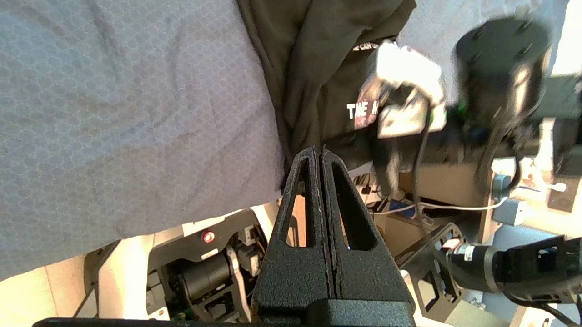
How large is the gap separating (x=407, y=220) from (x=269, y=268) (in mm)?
1431

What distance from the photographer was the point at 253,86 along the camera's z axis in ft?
0.944

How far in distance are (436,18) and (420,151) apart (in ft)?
1.183

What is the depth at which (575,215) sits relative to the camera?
126.6cm

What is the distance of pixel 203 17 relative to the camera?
249 mm

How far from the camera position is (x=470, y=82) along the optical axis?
0.847 ft

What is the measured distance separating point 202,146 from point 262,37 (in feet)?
0.385

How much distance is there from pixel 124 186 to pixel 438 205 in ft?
4.758

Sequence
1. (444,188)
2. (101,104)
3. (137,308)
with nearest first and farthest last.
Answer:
(101,104) < (137,308) < (444,188)

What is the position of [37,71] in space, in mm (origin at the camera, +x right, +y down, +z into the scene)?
(-166, -65, 193)

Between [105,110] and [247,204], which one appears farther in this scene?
[247,204]

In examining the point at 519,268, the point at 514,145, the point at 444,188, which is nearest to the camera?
the point at 514,145

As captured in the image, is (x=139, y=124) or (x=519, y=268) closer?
(x=139, y=124)

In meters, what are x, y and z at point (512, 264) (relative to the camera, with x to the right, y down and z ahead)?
(0.352, 0.151, 0.463)

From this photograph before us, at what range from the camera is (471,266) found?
0.513 metres

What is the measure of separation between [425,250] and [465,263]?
0.222ft

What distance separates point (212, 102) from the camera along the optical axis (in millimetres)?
266

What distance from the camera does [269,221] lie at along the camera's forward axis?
787mm

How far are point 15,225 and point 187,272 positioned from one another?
20.53 inches

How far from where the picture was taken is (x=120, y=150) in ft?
0.757

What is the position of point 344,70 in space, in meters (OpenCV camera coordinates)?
(0.064, -0.114, 0.342)

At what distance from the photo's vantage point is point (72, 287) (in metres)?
0.714

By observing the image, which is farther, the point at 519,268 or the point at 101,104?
the point at 519,268
